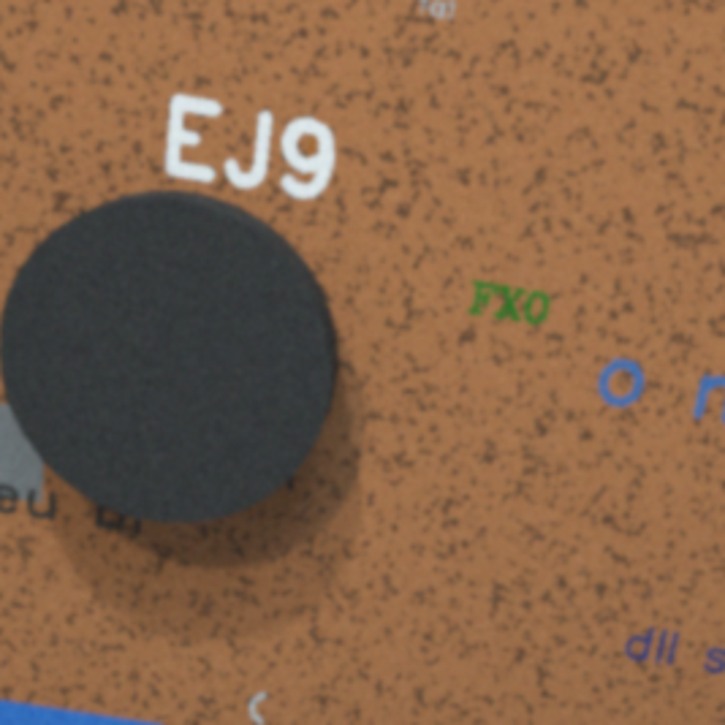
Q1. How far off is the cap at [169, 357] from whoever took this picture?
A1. 226 mm

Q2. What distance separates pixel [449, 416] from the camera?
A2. 236 mm

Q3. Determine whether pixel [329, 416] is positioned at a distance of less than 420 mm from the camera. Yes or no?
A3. yes

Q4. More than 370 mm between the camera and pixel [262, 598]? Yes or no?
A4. no

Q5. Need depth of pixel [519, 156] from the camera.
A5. 224 mm

